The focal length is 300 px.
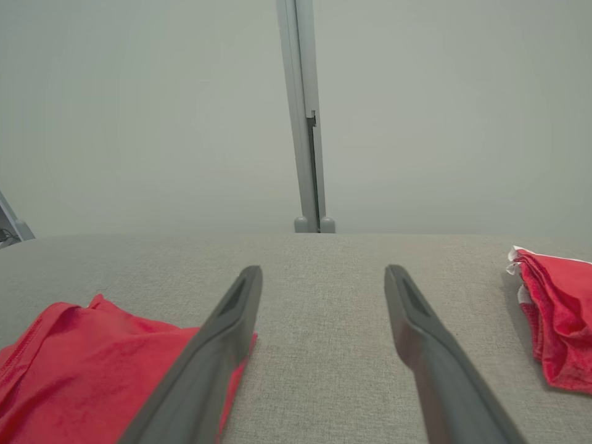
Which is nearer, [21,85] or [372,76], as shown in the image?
[372,76]

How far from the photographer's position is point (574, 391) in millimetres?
209

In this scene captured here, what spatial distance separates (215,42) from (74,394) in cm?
69.4

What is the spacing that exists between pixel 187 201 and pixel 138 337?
27.03 inches

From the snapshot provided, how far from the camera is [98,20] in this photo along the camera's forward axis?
72.1 cm

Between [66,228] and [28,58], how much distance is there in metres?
0.506

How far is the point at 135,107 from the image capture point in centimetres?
80.0

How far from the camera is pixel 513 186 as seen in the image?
0.668m

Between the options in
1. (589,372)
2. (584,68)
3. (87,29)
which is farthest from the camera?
(87,29)

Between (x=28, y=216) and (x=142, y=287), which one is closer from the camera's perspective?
(x=142, y=287)

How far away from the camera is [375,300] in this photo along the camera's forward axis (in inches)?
12.62

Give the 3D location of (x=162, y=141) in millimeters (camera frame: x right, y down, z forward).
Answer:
(-346, -207, 828)

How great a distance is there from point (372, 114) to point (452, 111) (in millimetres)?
167

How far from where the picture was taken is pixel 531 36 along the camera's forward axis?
21.34 inches

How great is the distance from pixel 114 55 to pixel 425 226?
33.52 inches

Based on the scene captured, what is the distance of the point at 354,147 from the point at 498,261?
17.10 inches

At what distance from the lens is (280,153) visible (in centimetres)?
77.2

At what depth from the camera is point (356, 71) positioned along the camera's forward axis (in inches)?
25.45

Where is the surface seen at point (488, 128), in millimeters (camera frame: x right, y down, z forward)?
(408, -200, 630)

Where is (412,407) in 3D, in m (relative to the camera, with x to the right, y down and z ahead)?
(0.089, 0.142, 0.215)

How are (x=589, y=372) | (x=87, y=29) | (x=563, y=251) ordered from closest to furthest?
(x=589, y=372)
(x=563, y=251)
(x=87, y=29)

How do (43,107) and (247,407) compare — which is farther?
(43,107)

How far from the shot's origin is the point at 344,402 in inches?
8.85
